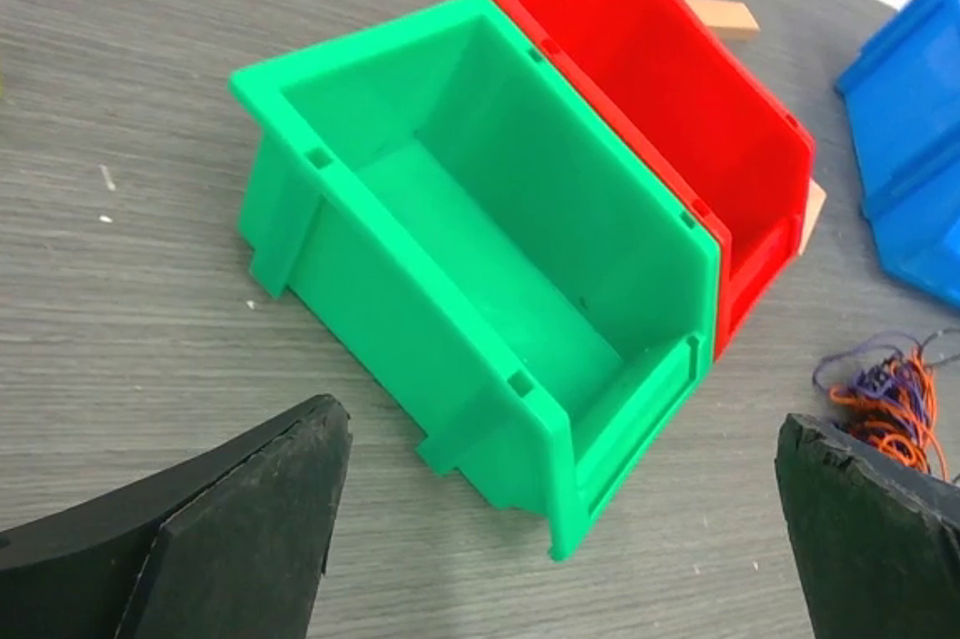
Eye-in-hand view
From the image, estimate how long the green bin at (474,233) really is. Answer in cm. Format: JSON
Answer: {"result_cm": 18.7}
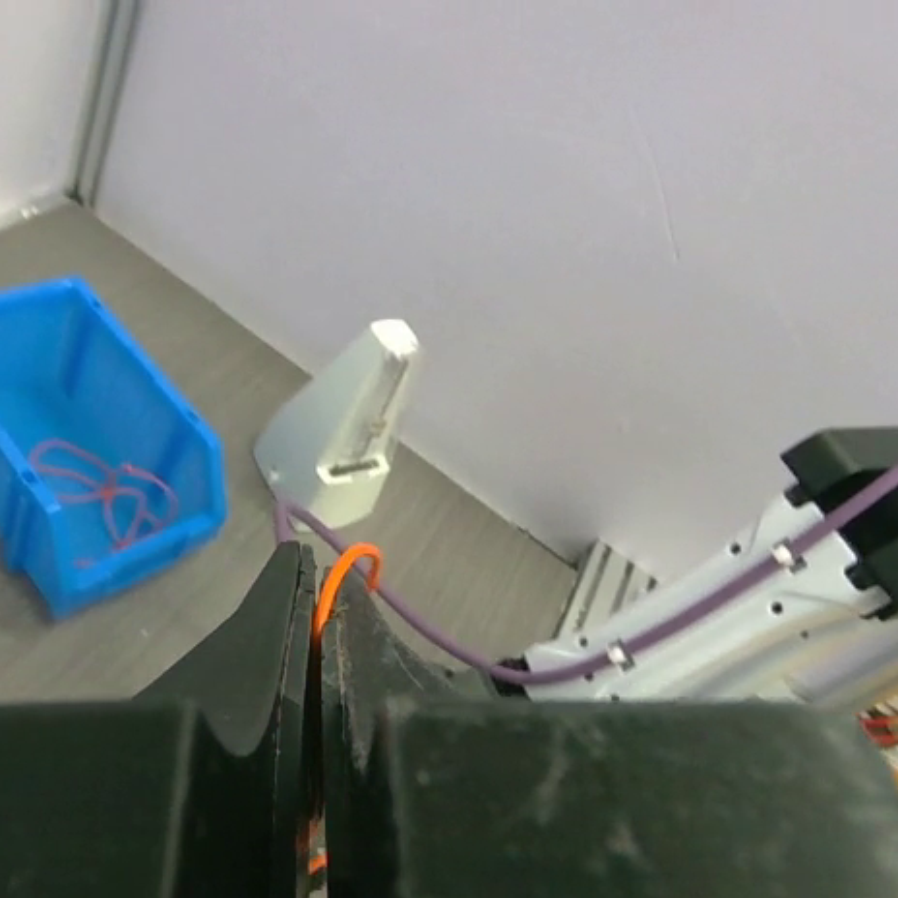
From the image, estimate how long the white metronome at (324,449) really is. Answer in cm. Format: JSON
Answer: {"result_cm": 18.8}
